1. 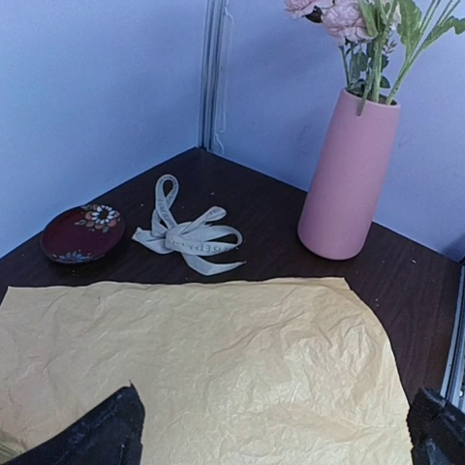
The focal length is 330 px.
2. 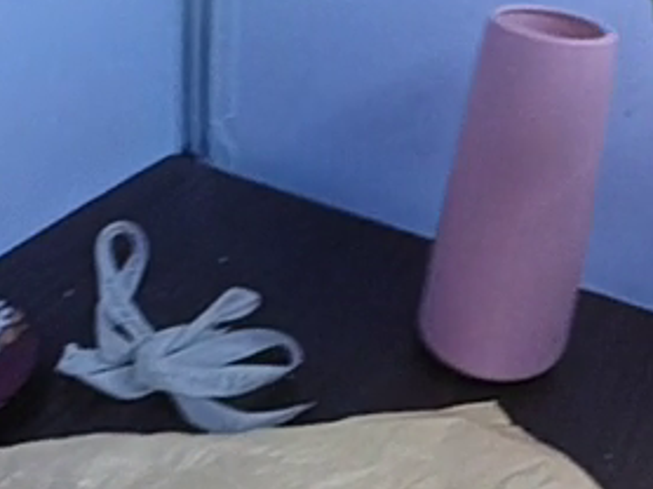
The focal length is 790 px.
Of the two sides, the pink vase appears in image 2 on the right.
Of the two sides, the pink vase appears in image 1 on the right.
